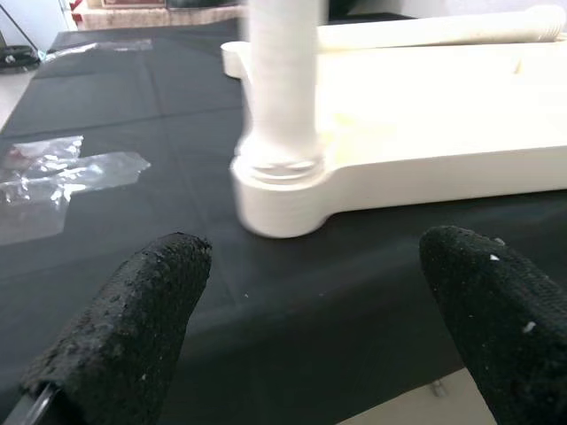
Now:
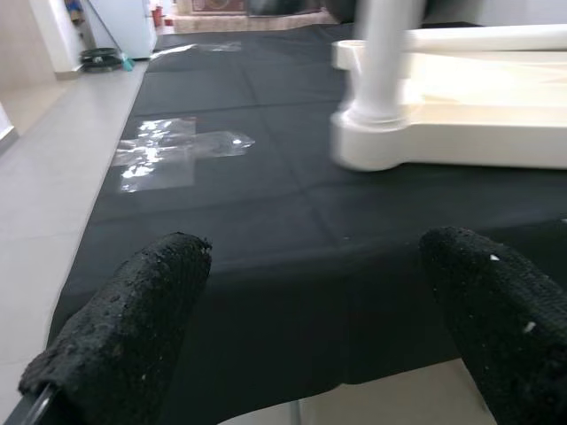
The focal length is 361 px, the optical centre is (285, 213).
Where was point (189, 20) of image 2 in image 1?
[101, 15]
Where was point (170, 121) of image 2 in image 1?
[49, 143]
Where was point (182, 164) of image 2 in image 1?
[53, 203]
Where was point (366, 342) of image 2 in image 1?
[284, 412]
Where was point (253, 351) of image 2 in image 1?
out of view
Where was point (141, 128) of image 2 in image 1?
[10, 155]
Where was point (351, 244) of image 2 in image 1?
[251, 303]
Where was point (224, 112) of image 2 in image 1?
[120, 126]
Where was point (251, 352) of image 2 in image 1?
out of view
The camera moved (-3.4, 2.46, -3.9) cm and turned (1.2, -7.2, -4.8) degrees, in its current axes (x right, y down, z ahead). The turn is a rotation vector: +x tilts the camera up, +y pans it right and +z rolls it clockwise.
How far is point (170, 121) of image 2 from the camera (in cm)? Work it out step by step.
Same point in image 1: (49, 143)
Lens distortion: small
With the camera's turn undone = (49, 143) rotated by (-1.2, 7.2, 4.8) degrees = (116, 139)
Disparity in x = 116 - 170 = -54 px
Pixels from centre = 116 - 285 = -169 px
Depth = (focal length * move right - pixels from centre * move ahead) / disparity = (361 * (-3.4) - (-169) * (-3.9)) / (-54) = (-1227.4 - 659.1) / (-54) = -1886.5 / (-54) = 34.9 cm
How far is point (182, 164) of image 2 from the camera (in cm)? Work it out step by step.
Same point in image 1: (53, 203)
Lens distortion: small
With the camera's turn undone = (53, 203) rotated by (-1.2, 7.2, 4.8) degrees = (114, 195)
Disparity in x = 114 - 182 = -68 px
Pixels from centre = 114 - 285 = -171 px
Depth = (focal length * move right - pixels from centre * move ahead) / disparity = (361 * (-3.4) - (-171) * (-3.9)) / (-68) = (-1227.4 - 666.9) / (-68) = -1894.3 / (-68) = 27.9 cm
